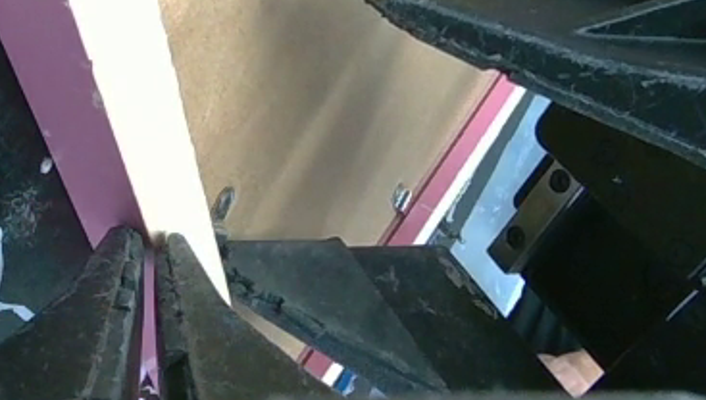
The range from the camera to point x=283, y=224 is 223 millimetres.
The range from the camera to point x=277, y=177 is 207 millimetres.
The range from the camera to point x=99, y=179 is 130 millimetres.
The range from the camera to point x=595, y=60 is 146 millimetres.
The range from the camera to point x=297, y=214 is 229 millimetres.
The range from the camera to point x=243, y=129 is 181 millimetres.
